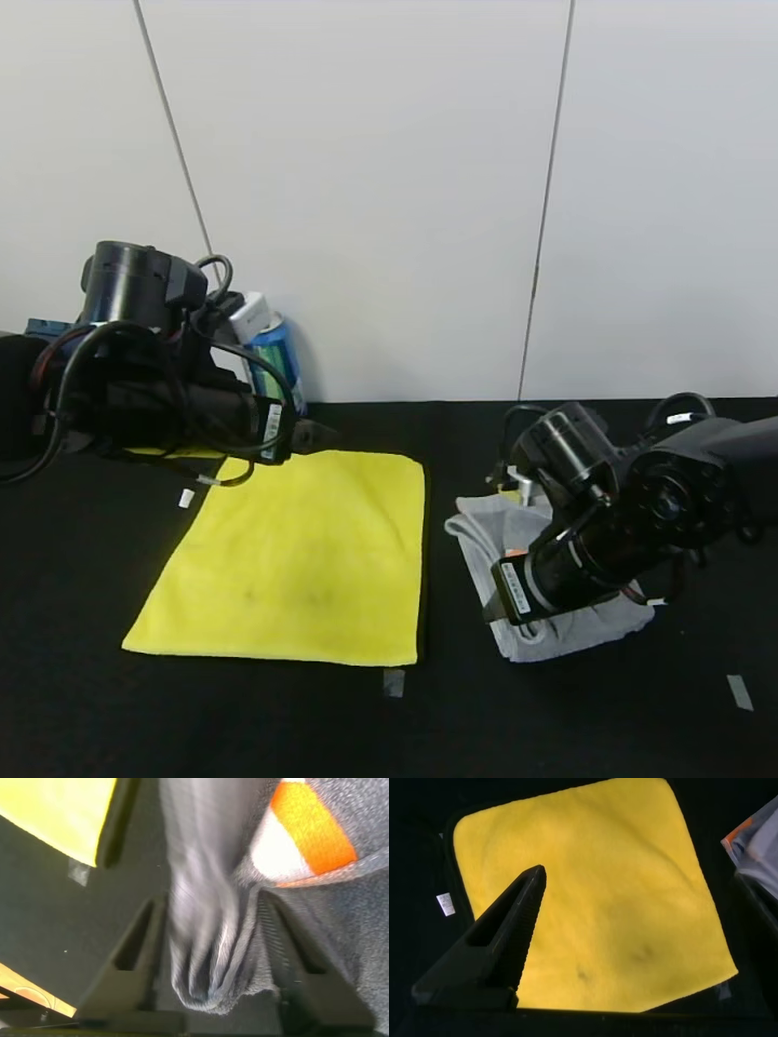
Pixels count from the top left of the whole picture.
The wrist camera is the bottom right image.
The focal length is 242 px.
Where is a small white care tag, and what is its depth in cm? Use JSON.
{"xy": [445, 902], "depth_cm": 26.5}
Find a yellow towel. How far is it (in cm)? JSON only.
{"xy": [596, 895], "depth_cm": 27.7}
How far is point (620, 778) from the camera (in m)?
0.278
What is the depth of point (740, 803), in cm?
29.7
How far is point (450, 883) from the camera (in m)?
0.267
